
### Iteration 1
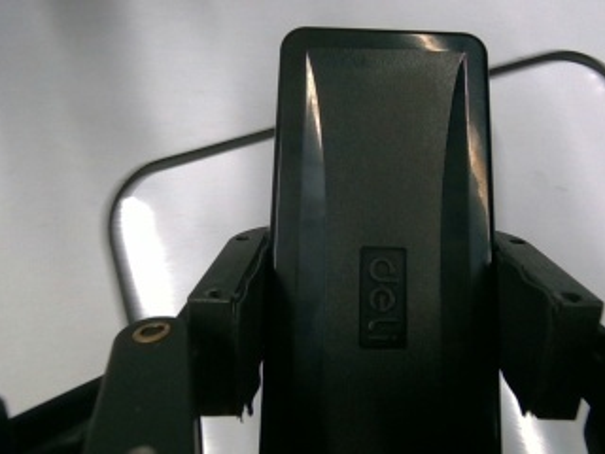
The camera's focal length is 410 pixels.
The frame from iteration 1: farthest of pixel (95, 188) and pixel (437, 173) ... Pixel (95, 188)
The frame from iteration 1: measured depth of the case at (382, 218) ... 0.078 metres

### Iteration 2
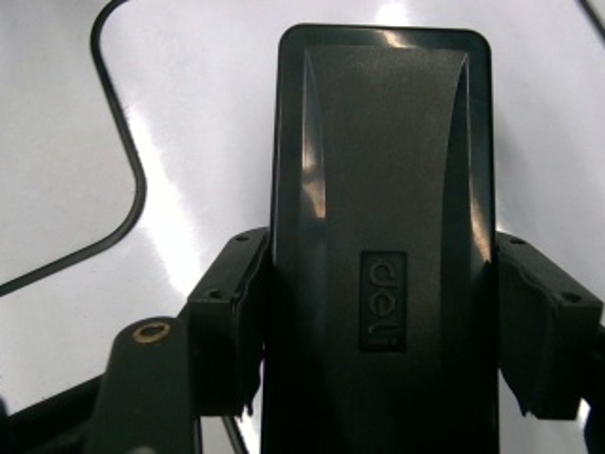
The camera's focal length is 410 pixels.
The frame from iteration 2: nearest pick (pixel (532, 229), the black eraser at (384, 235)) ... The black eraser at (384, 235)

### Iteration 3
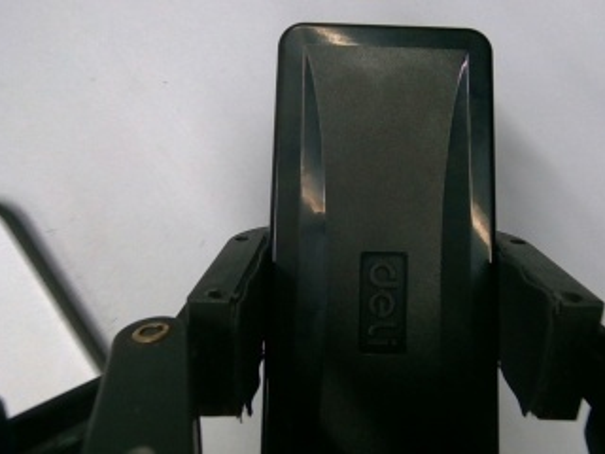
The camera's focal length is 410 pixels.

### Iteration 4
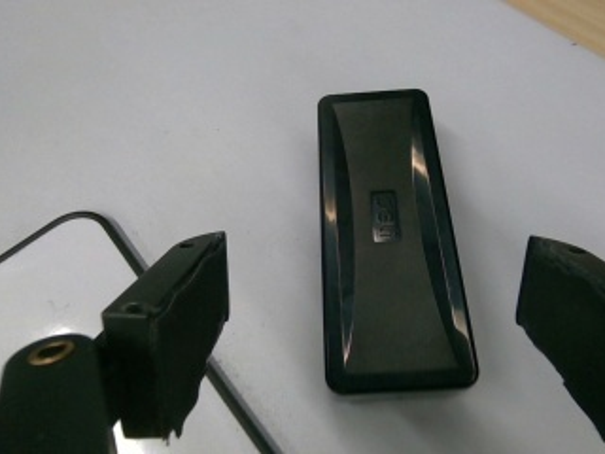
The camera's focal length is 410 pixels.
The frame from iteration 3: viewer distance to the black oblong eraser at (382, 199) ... 0.079 metres
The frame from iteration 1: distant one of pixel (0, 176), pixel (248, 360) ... Pixel (0, 176)
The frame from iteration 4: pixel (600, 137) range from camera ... 0.185 metres
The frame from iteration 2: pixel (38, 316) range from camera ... 0.134 metres
